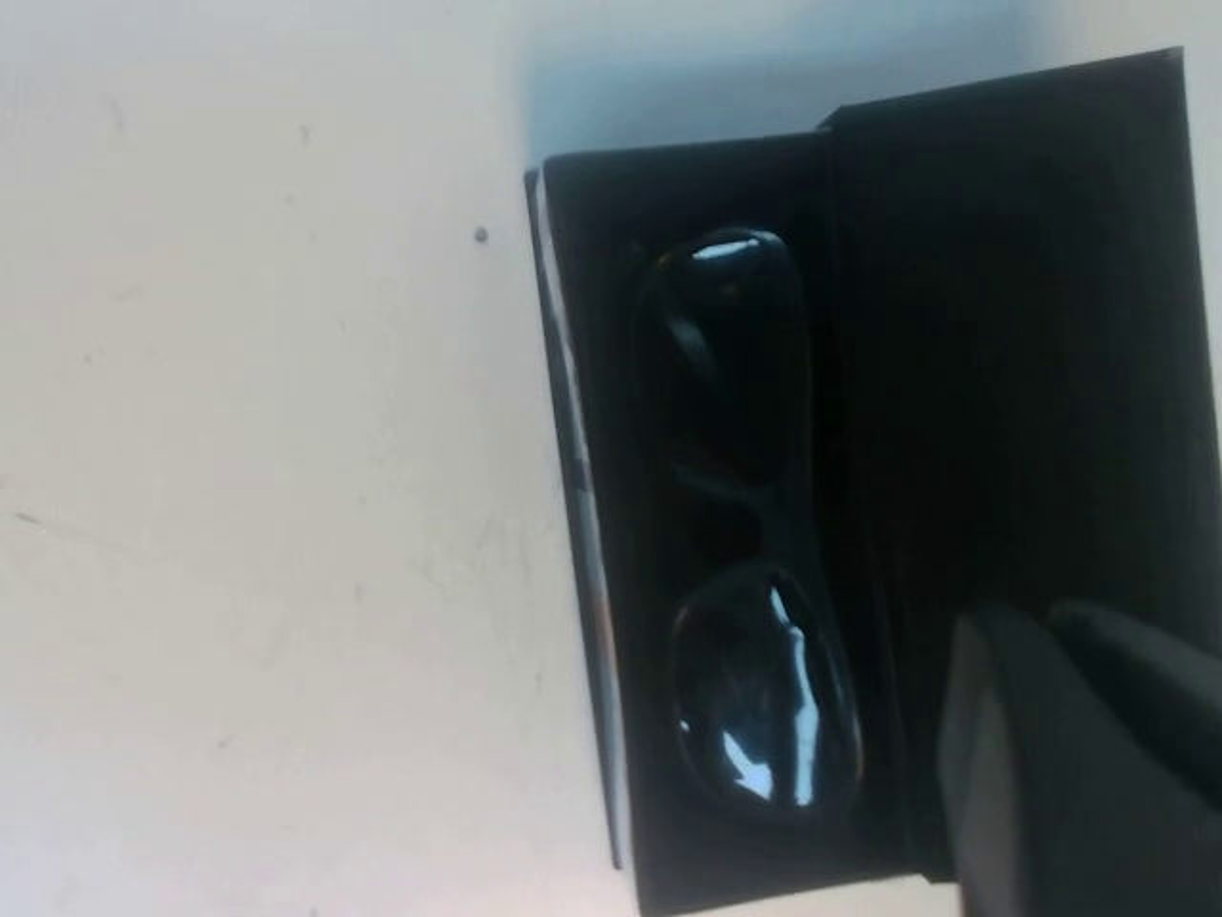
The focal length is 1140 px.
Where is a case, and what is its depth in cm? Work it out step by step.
Pixel: (1011, 325)
Opposite edges: (851, 106), (950, 877)
Span in pixels = √((950 − 851)² + (877 − 106)²) = 777 px
Physical span ≈ 16.9 cm
Depth = focal length × physical span ÷ span in pixels = 1140 × 16.9 ÷ 777 = 24.8 cm
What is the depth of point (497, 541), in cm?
27.5
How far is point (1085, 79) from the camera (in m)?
0.232
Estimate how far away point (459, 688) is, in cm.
27.4
